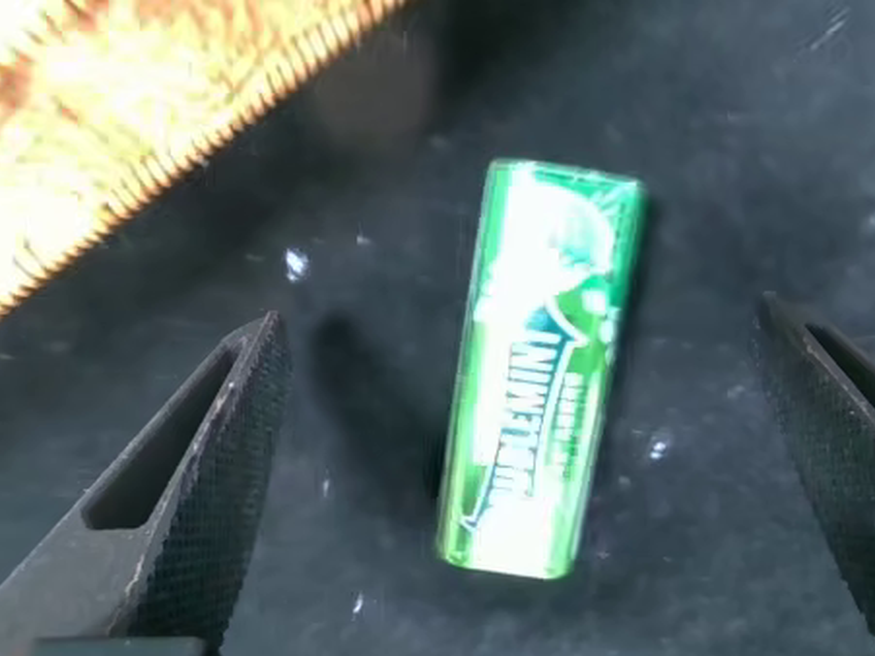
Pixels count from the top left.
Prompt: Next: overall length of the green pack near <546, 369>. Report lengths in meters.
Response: I'd guess 0.080 meters.

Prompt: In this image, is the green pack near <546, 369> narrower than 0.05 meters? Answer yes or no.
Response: Yes

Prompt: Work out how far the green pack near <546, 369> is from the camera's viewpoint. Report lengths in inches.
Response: Maybe 4.7 inches.

